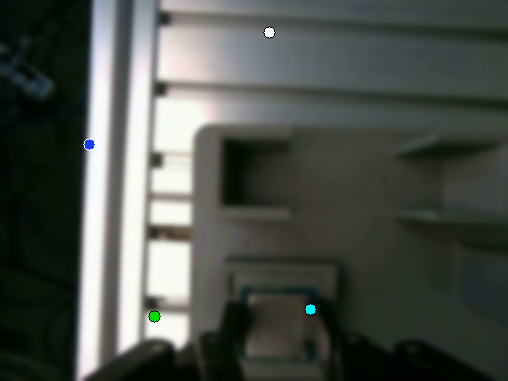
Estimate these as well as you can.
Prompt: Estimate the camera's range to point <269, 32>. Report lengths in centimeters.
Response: Depth: 17.6 cm.

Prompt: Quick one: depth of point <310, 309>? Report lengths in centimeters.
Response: Maybe 15.4 cm.

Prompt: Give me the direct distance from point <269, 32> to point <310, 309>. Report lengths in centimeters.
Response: Around 15.1 cm, point to point.

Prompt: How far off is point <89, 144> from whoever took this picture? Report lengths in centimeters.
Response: Maybe 17.3 cm.

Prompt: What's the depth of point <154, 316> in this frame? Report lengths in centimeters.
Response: Depth: 17.5 cm.

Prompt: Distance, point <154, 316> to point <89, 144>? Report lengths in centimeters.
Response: Straight line: 10.2 cm.

